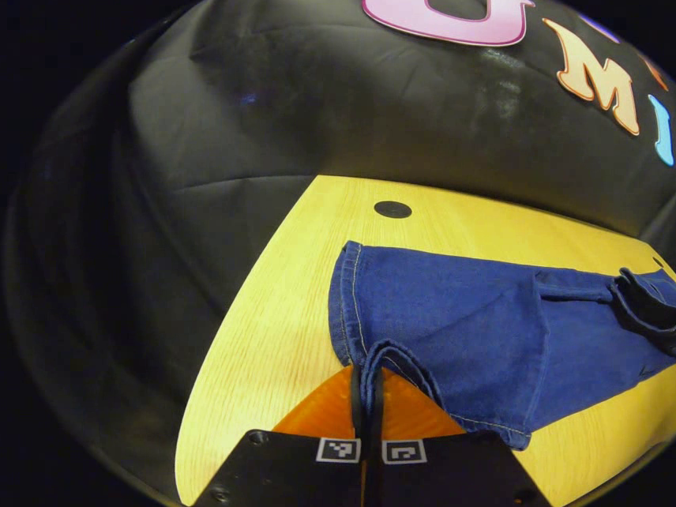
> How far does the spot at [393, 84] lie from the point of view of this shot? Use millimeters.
Somewhere near 321 mm.
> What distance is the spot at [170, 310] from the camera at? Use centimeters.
54.3 cm from the camera.
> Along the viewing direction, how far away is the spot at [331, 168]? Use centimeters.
45.3 cm, roughly.
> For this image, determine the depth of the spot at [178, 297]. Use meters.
It's roughly 0.560 m from the lens.
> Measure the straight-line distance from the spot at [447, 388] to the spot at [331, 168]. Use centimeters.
About 43.7 cm.
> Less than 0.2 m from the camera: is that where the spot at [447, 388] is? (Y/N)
Y.
